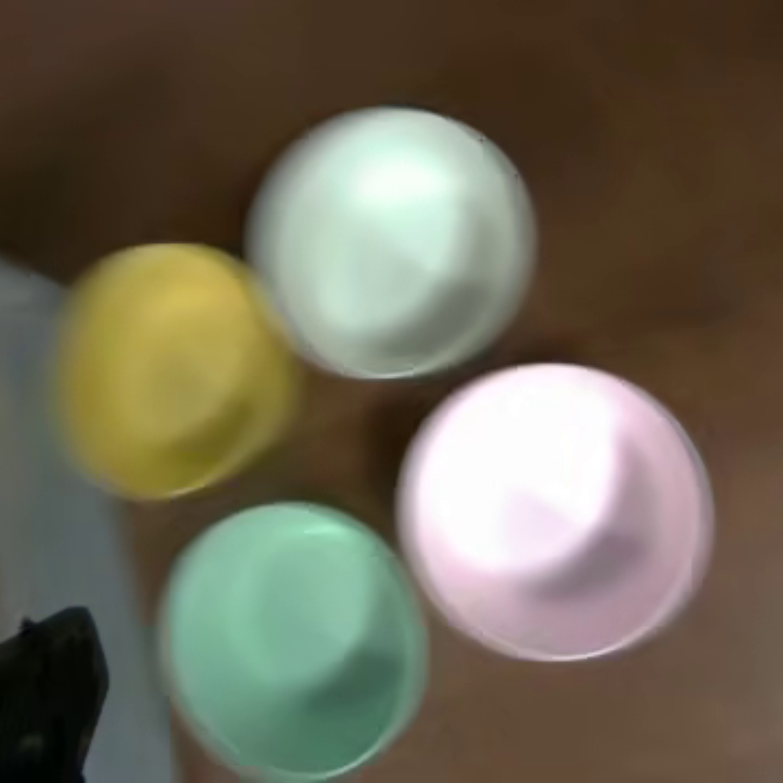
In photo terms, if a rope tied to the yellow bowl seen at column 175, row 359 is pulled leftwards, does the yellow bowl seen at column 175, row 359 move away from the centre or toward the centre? away from the centre
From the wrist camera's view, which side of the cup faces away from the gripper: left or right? left
